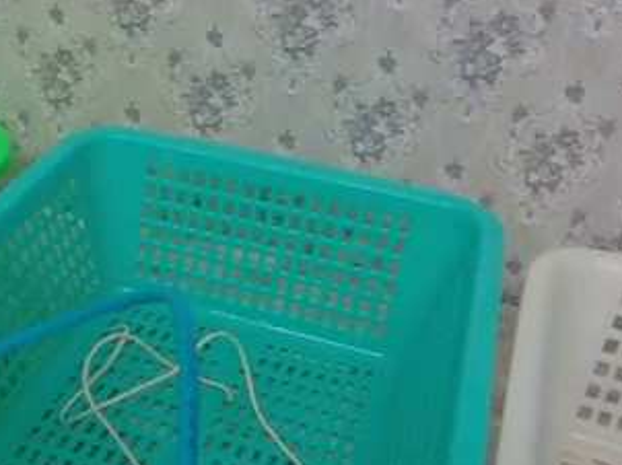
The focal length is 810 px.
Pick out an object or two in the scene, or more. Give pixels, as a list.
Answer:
- white cable [264,422]

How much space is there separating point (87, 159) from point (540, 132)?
29.1 centimetres

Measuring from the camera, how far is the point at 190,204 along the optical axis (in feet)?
1.65

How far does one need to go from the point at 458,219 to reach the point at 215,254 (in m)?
0.15

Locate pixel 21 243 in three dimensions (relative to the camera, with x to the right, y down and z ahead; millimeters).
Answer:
(-157, 5, 422)

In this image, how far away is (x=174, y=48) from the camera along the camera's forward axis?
0.56 meters

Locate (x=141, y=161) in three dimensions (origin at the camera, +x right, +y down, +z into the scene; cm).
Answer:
(-10.6, -4.4, 49.8)

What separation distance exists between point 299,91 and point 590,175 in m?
0.20

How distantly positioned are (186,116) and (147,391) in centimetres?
22.4

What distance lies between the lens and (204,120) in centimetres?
58.6

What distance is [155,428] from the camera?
16.69 inches

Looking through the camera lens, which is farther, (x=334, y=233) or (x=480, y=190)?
(x=480, y=190)

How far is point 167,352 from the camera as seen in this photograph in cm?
48.0

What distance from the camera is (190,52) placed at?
0.56 metres

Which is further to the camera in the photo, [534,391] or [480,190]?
[480,190]

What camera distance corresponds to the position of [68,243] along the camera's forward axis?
1.545 ft

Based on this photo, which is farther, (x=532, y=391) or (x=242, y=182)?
(x=242, y=182)

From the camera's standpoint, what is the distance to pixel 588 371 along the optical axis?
46.0cm
